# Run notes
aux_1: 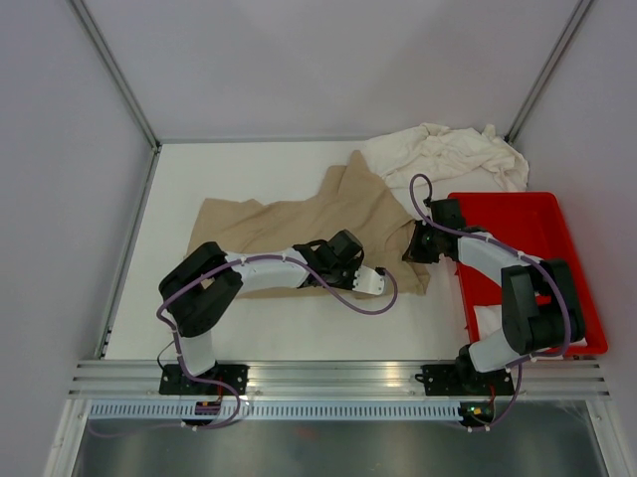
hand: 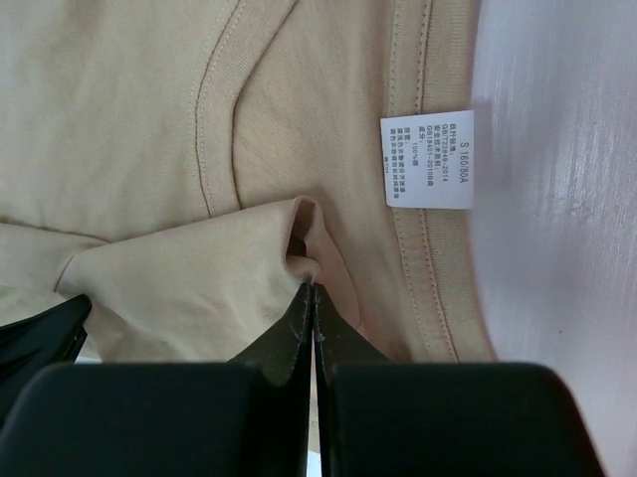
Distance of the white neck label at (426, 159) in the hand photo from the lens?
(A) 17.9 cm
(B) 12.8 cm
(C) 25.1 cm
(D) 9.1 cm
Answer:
(B)
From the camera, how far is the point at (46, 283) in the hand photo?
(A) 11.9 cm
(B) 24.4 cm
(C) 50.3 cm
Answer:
(B)
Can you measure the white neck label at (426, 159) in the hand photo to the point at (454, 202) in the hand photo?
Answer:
1.7 cm
